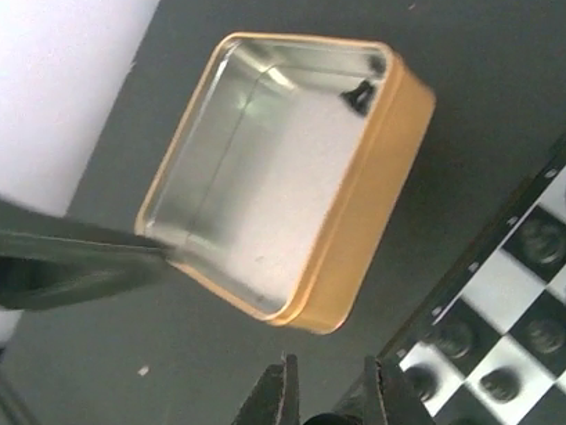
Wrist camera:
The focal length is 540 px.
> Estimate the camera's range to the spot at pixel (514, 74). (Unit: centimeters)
32.2 cm
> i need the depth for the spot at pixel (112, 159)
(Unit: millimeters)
614 mm
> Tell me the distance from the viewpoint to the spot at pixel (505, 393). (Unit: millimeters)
251 mm
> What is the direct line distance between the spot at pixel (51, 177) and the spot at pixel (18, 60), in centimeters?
14.8 cm
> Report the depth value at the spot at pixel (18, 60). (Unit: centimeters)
64.8 cm
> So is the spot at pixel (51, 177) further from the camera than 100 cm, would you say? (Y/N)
N
